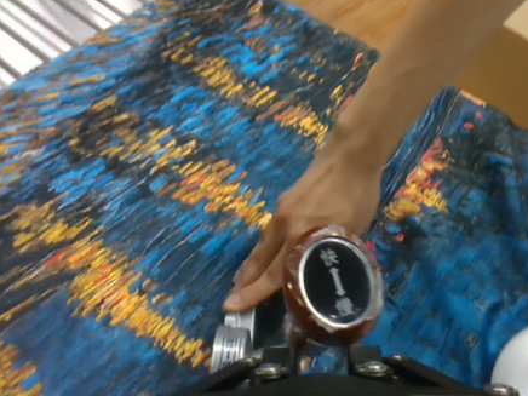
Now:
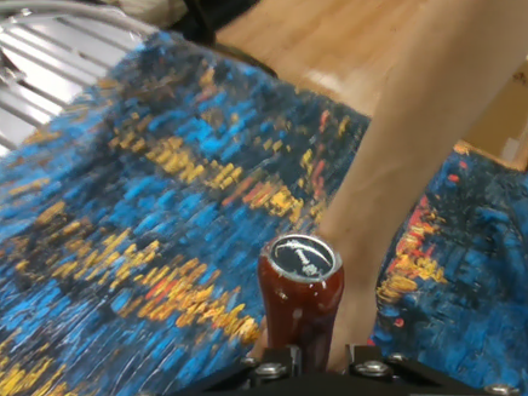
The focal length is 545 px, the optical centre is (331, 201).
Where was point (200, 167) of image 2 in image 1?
[239, 86]
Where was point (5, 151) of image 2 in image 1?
[68, 48]
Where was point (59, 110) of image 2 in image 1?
[119, 20]
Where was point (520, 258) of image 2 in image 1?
[517, 197]
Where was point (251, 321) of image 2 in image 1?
[269, 216]
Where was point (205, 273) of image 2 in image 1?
[233, 172]
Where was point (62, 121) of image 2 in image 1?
[121, 29]
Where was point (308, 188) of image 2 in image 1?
[334, 117]
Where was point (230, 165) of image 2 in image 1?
[267, 87]
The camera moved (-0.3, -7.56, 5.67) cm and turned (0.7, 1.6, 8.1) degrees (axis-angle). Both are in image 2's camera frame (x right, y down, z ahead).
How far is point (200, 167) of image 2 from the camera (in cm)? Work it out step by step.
Same point in image 1: (239, 86)
Lens distortion: small
With the camera's turn undone = (239, 86) rotated by (-0.7, -1.6, -8.1) degrees = (209, 108)
Disparity in y = 108 - 167 = -59 px
Pixels from centre = 108 - 201 = -93 px
Depth = (focal length * move down - pixels from centre * move ahead) / disparity = (545 * (-7.56) - (-93) * 5.67) / (-59) = (-4120.2 - (-527.31)) / (-59) = -3592.89 / (-59) = 60.9 cm
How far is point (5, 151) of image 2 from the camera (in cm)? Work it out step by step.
Same point in image 1: (68, 48)
Lens distortion: small
With the camera's turn undone = (68, 48) rotated by (-0.7, -1.6, -8.1) degrees = (31, 93)
Disparity in y = 93 - 151 = -58 px
Pixels from centre = 93 - 201 = -108 px
Depth = (focal length * move down - pixels from centre * move ahead) / disparity = (545 * (-7.56) - (-108) * 5.67) / (-58) = (-4120.2 - (-612.36)) / (-58) = -3507.84 / (-58) = 60.5 cm
